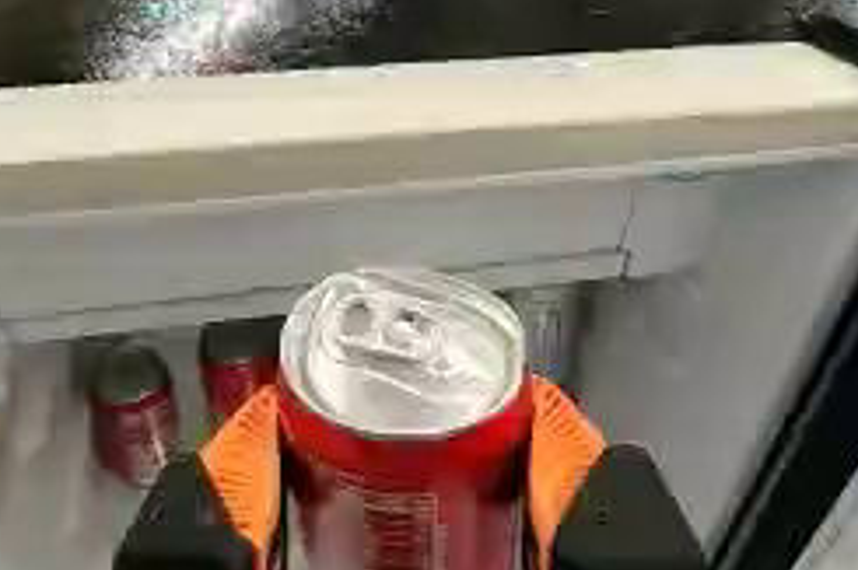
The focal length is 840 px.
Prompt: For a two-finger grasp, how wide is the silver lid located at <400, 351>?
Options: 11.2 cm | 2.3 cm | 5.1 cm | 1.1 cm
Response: 5.1 cm

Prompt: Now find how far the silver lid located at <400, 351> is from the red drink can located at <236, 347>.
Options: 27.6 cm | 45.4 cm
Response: 45.4 cm

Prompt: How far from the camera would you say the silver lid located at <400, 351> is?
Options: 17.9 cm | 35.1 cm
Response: 17.9 cm

